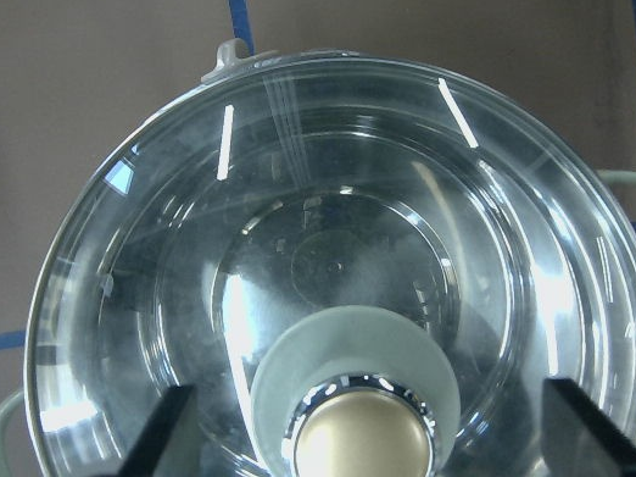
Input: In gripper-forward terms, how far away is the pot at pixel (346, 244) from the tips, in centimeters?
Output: The approach-axis offset between the TCP and the pot at pixel (346, 244) is 12.3 cm.
